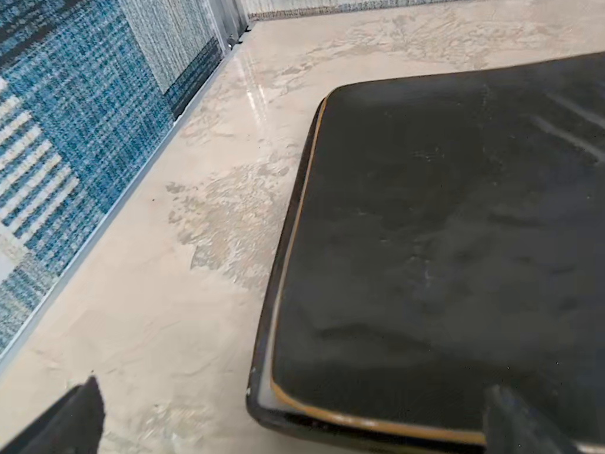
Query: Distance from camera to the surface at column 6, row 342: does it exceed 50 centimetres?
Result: No.
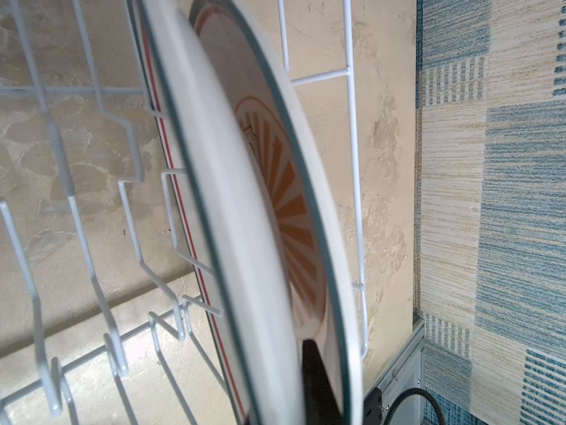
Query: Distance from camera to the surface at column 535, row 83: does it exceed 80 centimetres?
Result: No.
